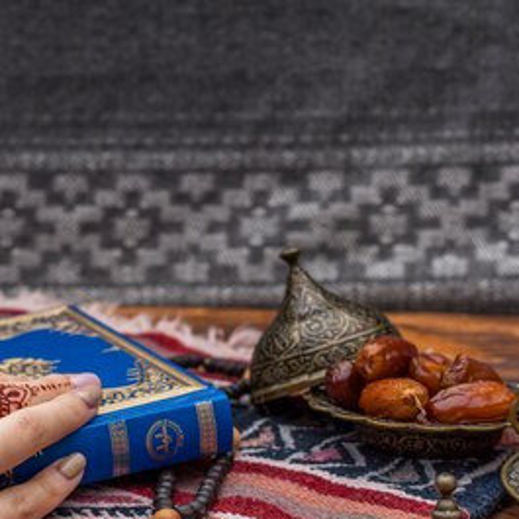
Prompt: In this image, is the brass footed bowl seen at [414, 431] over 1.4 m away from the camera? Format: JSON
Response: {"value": false}

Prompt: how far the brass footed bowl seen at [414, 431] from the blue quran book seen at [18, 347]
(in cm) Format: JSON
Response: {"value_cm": 19.3}

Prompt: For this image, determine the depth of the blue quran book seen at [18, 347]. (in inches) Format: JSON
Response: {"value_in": 40.5}

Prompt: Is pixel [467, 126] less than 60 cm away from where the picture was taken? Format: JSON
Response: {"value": false}

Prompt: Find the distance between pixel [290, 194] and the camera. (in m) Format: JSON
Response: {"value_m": 1.285}

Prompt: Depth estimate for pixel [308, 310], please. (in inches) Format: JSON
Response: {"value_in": 39.7}

